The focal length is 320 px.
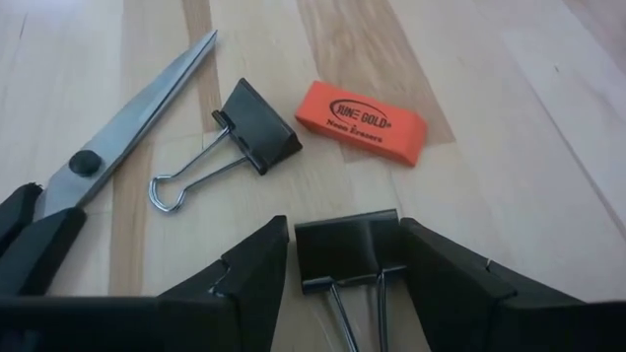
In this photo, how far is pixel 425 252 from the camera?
7.2cm

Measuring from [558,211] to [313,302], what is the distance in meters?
0.075

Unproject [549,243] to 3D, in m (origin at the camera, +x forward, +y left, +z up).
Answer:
(0.088, -0.066, -0.019)

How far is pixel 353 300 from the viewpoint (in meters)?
0.092

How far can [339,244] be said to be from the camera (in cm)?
9.3

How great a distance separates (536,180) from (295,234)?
7.4 centimetres

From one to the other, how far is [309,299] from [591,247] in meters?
0.080

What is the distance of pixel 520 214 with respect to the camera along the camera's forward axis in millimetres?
91

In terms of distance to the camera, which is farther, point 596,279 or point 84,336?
point 596,279

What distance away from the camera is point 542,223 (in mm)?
90

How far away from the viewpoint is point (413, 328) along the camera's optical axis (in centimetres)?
8.9

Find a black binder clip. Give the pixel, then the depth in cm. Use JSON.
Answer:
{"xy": [347, 249], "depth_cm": 9.2}

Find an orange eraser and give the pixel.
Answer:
[362,121]

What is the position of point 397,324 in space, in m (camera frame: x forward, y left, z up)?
(0.090, -0.024, -0.042)

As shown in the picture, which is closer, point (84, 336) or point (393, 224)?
point (84, 336)

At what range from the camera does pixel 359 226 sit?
0.094 metres

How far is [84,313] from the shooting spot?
31 millimetres

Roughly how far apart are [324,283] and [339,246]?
11mm

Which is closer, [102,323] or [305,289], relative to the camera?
[102,323]
